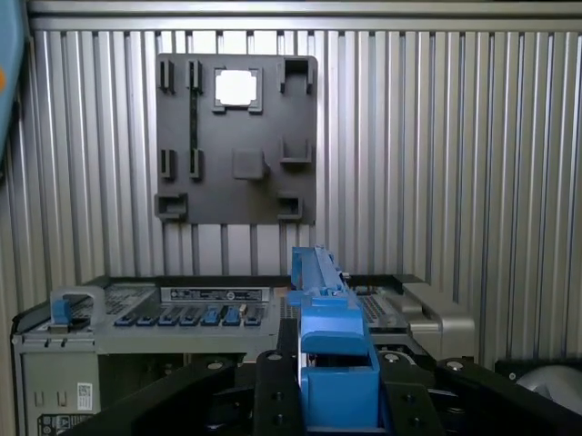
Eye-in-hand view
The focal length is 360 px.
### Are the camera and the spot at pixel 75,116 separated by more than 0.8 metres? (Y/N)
N.

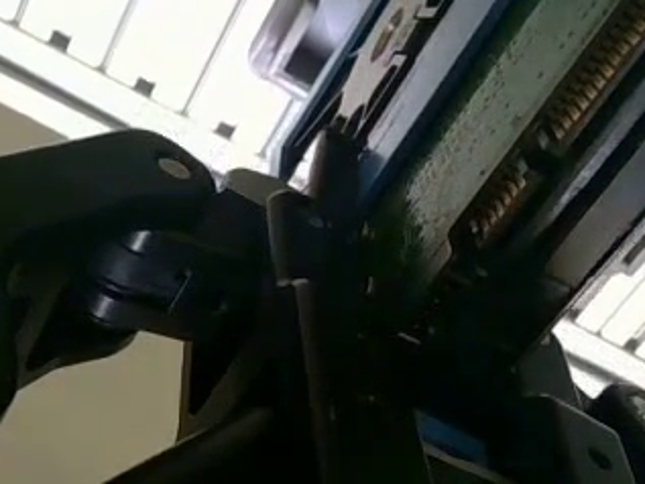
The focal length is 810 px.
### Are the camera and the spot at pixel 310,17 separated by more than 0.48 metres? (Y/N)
N.

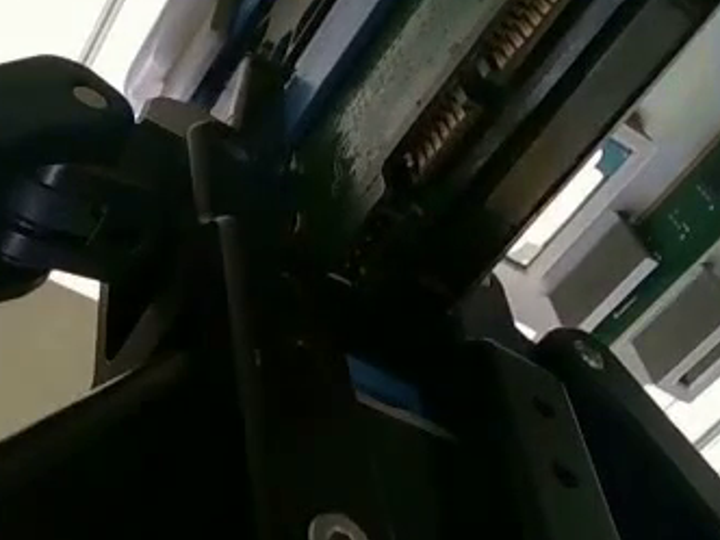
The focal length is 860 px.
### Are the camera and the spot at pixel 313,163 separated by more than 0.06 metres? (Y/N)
Y.

